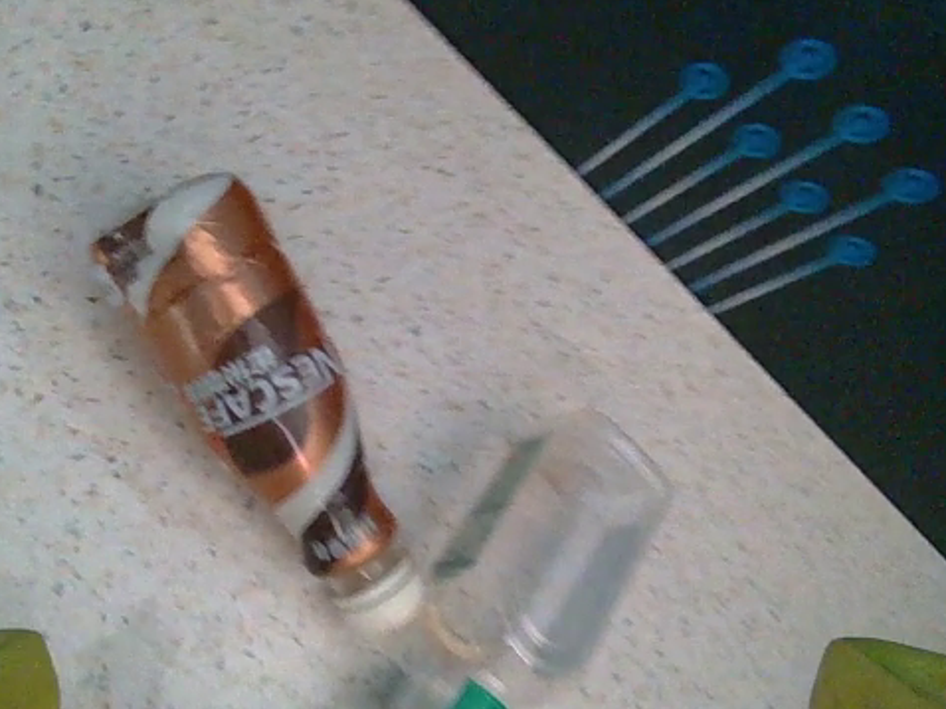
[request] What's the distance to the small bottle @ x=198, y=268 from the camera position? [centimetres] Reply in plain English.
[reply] Estimated at 23.4 cm.
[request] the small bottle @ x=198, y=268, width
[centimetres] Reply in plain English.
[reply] Somewhere near 4.7 cm.
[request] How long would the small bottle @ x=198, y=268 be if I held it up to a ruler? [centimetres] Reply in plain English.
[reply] close to 16.1 cm
